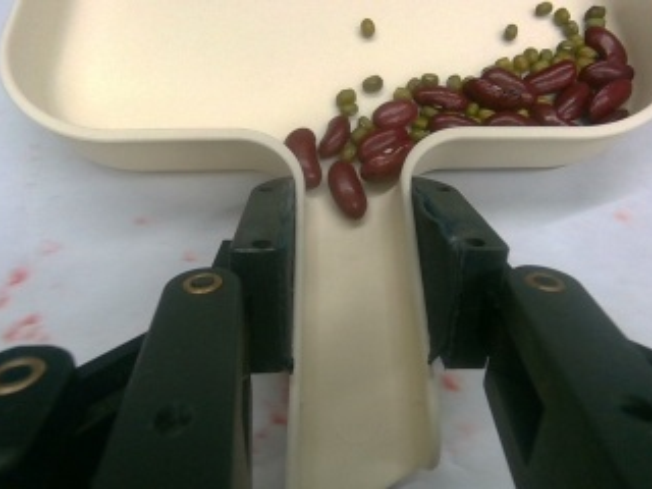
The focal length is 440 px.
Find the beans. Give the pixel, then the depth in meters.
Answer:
(496, 92), 0.108 meters

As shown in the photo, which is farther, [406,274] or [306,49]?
[306,49]

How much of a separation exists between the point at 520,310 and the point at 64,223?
115 mm

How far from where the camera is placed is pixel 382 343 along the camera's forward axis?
0.099 metres

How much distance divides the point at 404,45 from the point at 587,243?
76 mm

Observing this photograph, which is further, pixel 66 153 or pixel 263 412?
pixel 66 153

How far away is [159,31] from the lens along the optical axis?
0.438ft

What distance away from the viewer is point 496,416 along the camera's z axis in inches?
2.85

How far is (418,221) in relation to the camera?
0.287 feet

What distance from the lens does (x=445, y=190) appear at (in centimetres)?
9.2

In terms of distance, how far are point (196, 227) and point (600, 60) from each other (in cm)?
11.6

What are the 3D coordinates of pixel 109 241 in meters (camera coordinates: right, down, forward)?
(-0.058, -0.001, 0.118)

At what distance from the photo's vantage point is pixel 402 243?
4.11 inches

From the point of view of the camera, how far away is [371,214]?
0.108 meters

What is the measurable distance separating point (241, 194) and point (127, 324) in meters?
0.044

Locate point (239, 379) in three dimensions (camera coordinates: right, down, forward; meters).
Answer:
(-0.010, 0.016, 0.052)

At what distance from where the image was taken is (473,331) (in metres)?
0.073
